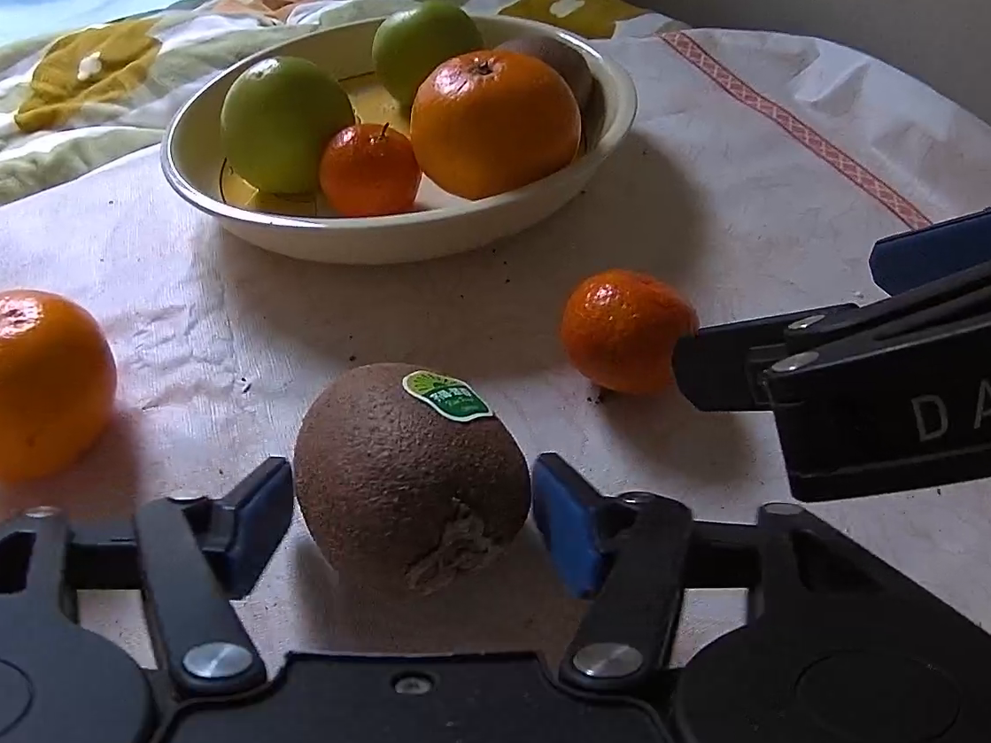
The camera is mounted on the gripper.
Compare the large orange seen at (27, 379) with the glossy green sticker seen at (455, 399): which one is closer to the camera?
glossy green sticker
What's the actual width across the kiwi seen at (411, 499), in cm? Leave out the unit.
4.9
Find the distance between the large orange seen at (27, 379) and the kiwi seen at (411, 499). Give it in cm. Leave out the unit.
11.4
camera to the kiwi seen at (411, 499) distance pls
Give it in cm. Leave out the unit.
11.9
